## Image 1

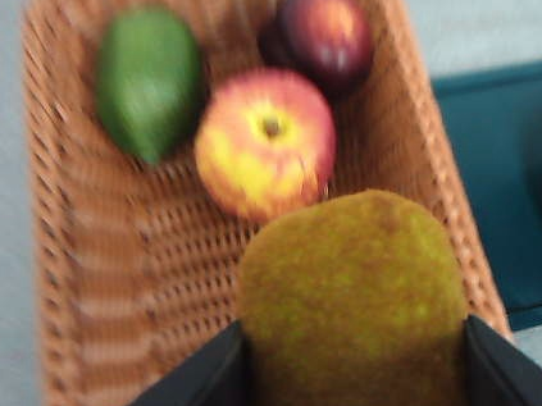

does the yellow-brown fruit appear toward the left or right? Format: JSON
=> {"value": "right"}
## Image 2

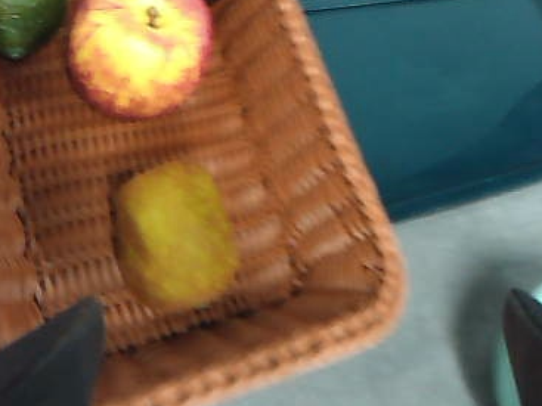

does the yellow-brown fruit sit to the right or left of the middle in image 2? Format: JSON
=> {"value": "left"}
